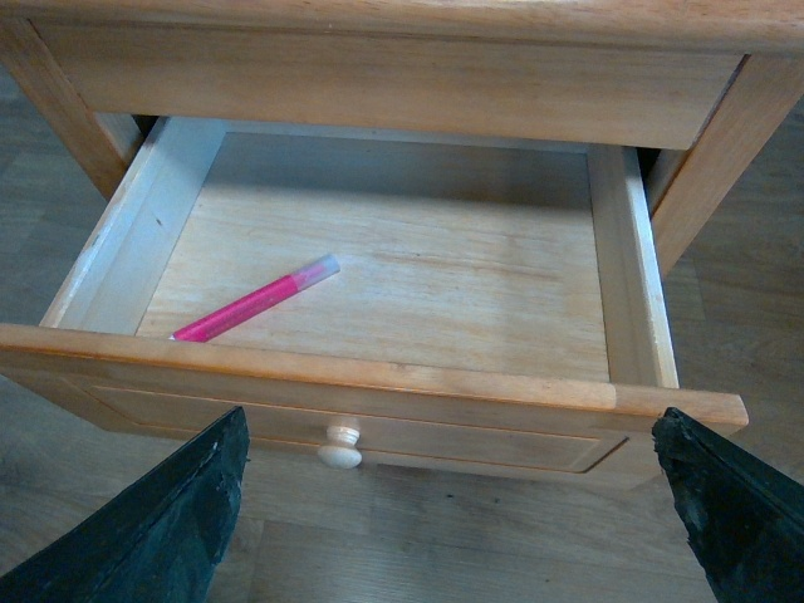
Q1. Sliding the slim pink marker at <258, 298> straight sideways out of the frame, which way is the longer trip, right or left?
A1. right

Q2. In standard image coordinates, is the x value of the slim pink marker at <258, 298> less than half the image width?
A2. yes

